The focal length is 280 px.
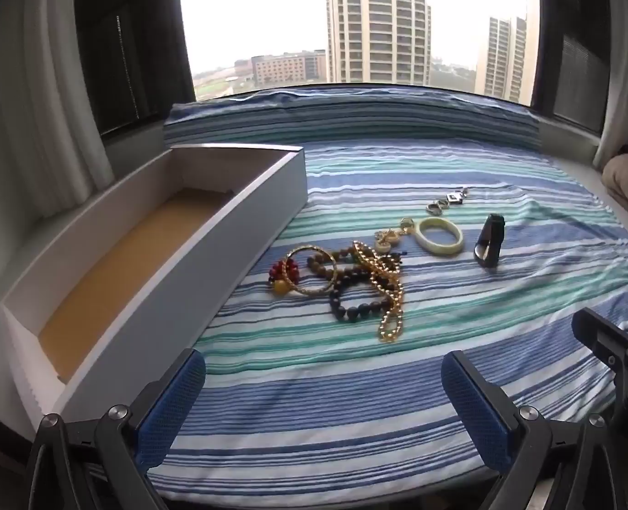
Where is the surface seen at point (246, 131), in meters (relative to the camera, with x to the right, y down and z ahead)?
(-0.180, -0.330, 0.690)

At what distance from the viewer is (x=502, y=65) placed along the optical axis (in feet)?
2.303

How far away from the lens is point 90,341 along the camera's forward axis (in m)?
0.287

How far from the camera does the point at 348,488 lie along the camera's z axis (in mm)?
172

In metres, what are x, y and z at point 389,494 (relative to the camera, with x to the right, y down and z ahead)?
(0.061, 0.197, 0.165)

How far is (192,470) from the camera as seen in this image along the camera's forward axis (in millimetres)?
183

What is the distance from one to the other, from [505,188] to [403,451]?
0.567 m

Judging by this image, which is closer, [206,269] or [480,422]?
[480,422]

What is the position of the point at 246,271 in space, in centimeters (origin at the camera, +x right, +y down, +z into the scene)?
(-8.9, 2.1, 36.2)

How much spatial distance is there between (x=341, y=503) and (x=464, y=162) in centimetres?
71.3

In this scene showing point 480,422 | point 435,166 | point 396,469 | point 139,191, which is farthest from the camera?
point 435,166

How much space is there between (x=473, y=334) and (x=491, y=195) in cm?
35.2

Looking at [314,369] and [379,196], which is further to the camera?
[379,196]

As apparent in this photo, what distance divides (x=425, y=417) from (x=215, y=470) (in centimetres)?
19.9

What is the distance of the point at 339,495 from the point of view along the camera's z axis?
168mm

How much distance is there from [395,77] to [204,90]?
0.619 metres

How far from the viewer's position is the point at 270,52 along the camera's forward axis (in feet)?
2.317

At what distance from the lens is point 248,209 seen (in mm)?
332

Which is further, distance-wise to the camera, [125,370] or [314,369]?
[314,369]

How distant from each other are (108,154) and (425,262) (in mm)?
927

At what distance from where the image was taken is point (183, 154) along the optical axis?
1.671 ft

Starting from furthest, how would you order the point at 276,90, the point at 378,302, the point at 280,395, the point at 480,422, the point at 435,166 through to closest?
the point at 276,90 → the point at 435,166 → the point at 378,302 → the point at 280,395 → the point at 480,422

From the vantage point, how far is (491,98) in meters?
0.757
